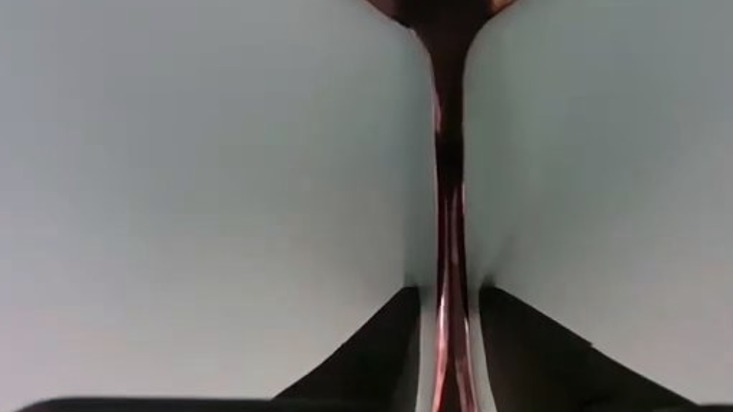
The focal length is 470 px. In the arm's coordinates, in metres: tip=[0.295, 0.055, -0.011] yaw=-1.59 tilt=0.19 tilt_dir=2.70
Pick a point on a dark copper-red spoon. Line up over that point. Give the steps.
Dark copper-red spoon: at (446, 177)
Going straight down, the gripper lands at: (449, 305)
Gap right in the image: about -0.002 m
Gap up in the image: about 0.030 m
Image right, in the arm's axes = (cos(yaw), sin(yaw)) = (cos(-1.59), sin(-1.59)) = (-0.019, -1.000)
Image up, in the arm's axes = (-sin(yaw), cos(yaw)) = (1.000, -0.019)
Move = gap right * image right + gap up * image up = -0.002 * (-0.019, -1.000) + 0.030 * (1.000, -0.019) = (0.030, 0.001) m
Goal = tip + move = (0.295, 0.055) + (0.030, 0.001) = (0.325, 0.056) m
Distance to move = sqrt(0.030^2 + 0.001^2) = 0.030 m
Lined up before moving (within 0.02 m)? 0.030 >= 0.02, so no
